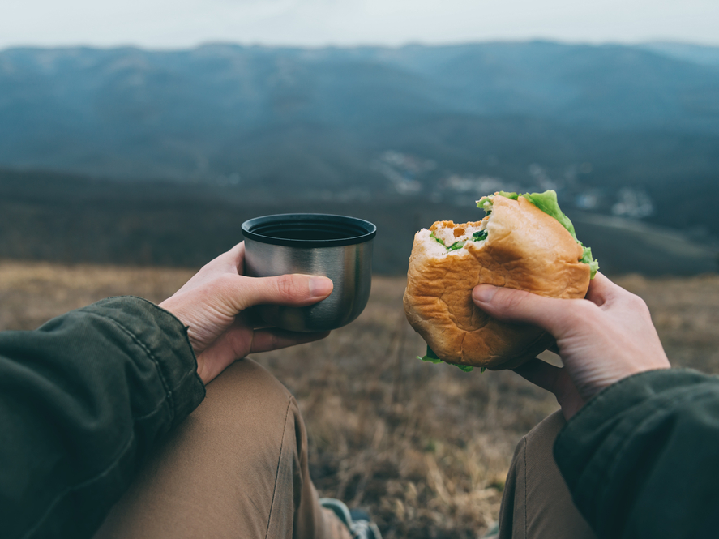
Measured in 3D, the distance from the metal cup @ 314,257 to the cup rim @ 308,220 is 2.5 inches.
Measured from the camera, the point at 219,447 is 10.4 inches away.
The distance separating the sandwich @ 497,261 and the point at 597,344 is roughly 3.1 inches.
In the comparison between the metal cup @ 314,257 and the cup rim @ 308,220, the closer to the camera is the metal cup.
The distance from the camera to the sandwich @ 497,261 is 11.9 inches.
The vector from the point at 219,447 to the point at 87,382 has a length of 2.9 inches.
